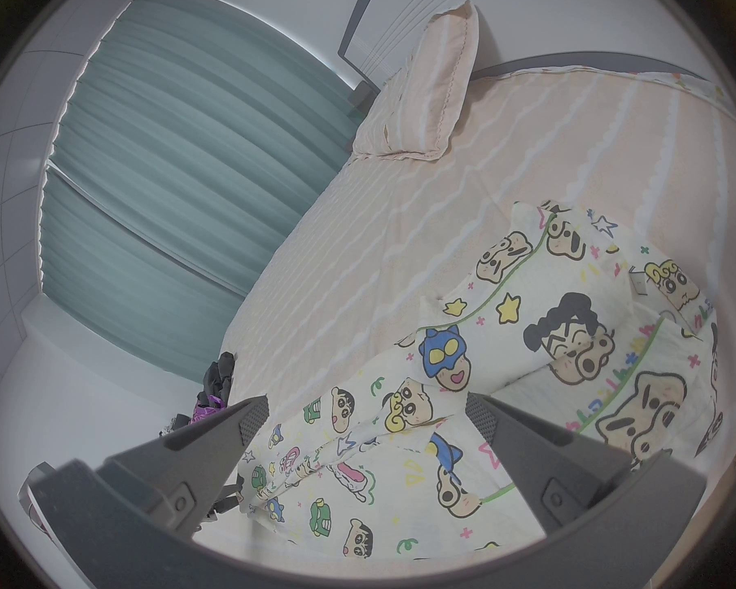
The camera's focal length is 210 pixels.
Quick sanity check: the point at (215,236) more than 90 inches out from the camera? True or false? False
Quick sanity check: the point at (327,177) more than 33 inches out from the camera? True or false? True
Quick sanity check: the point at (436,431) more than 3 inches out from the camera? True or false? True
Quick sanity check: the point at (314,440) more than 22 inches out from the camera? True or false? False
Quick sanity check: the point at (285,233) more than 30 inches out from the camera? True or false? True
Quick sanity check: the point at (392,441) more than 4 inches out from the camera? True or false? True
